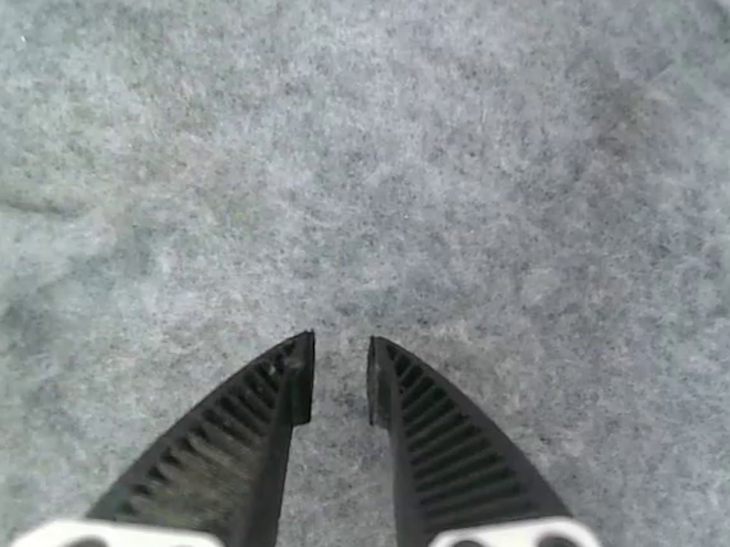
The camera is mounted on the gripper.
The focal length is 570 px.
**Question:** Pixel (x=372, y=148) is how far from the camera? A rough figure will do. Answer in a sentence.
**Answer:** Looking through the camera, pixel (x=372, y=148) is about 14 cm away.

**Question:** Is pixel (x=459, y=281) more than 10 cm from where the picture was taken? Reply YES or NO.
**Answer:** YES.

**Question:** the depth at pixel (x=657, y=376)? A rough figure will do. Answer in a sentence.
**Answer:** The camera's distance to pixel (x=657, y=376) comes out to 14 cm.

**Question:** Estimate the distance between the camera and pixel (x=345, y=113). A rough figure will do. Answer in a sentence.
**Answer:** In this image, the depth of pixel (x=345, y=113) is roughly 14 cm.

**Question:** Roughly how far is pixel (x=716, y=346) from pixel (x=372, y=148) in the actual scene? A rough figure will do. Answer in a sentence.
**Answer:** The actual distance between pixel (x=716, y=346) and pixel (x=372, y=148) is close to 10 cm.

**Question:** What's the z-distance of pixel (x=306, y=229) from the camera? A rough figure will do. Answer in a sentence.
**Answer:** From where the picture was taken, pixel (x=306, y=229) is about 14 cm away.

**Question:** I'd like the distance from the camera to pixel (x=224, y=233). A rough figure will do. Answer in a sentence.
**Answer:** From the lens, pixel (x=224, y=233) is about 14 cm away.

